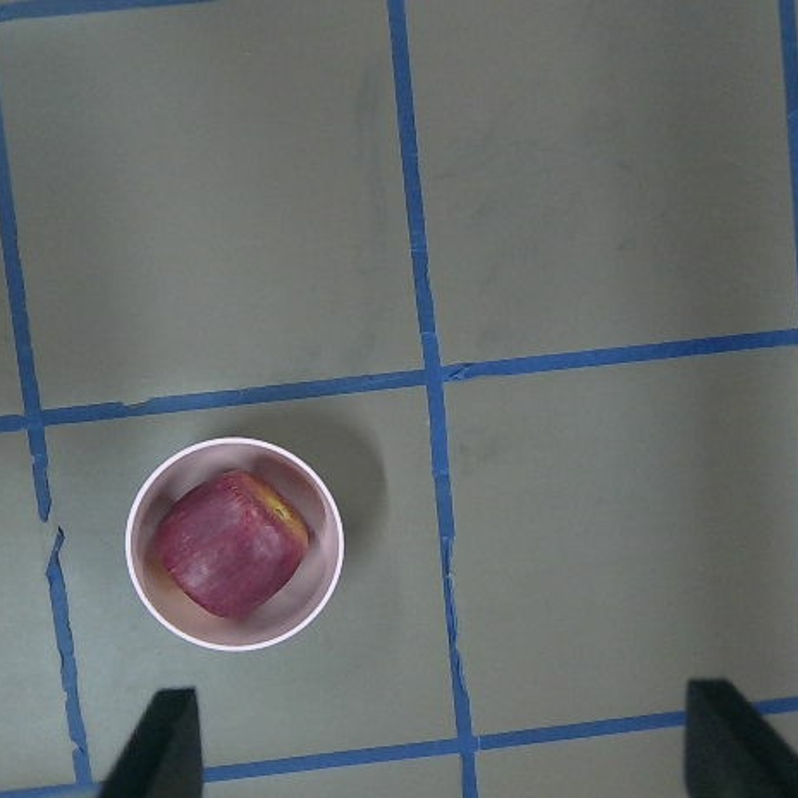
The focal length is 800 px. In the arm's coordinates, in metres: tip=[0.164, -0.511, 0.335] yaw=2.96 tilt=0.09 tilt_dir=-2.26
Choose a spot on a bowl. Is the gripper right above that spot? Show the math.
Bowl: at (293, 609)
Spot straight below the gripper: (379, 494)
Gap right in the picture ≈ -0.054 m
Gap up in the picture ≈ -0.065 m
Picture right, in the arm's axes = (cos(yaw), sin(yaw)) = (cos(2.96), sin(2.96)) = (-0.984, 0.181)
Picture up, in the arm's axes = (-sin(yaw), cos(yaw)) = (-0.181, -0.984)
Move = gap right · picture right + gap up · picture up = -0.054 · (-0.984, 0.181) + (-0.065) · (-0.181, -0.984) = (0.065, 0.054) m
Goal = tip + move = (0.164, -0.511) + (0.065, 0.054) = (0.229, -0.457) m
Distance to move = √(0.065² + 0.054²) = 0.085 m
Lined up (within 0.02 m)? 0.085 ≥ 0.02, so no
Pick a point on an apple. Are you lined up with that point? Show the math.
Apple: at (231, 540)
Spot straight below the gripper: (379, 494)
Gap right in the picture ≈ -0.087 m
Gap up in the picture ≈ -0.020 m
Picture right, in the arm's axes = (cos(yaw), sin(yaw)) = (cos(2.96), sin(2.96)) = (-0.984, 0.181)
Picture up, in the arm's axes = (-sin(yaw), cos(yaw)) = (-0.181, -0.984)
Move = gap right · picture right + gap up · picture up = -0.087 · (-0.984, 0.181) + (-0.020) · (-0.181, -0.984) = (0.089, 0.004) m
Goal = tip + move = (0.164, -0.511) + (0.089, 0.004) = (0.253, -0.507) m
Distance to move = √(0.089² + 0.004²) = 0.089 m
Lined up (within 0.02 m)? 0.089 ≥ 0.02, so no
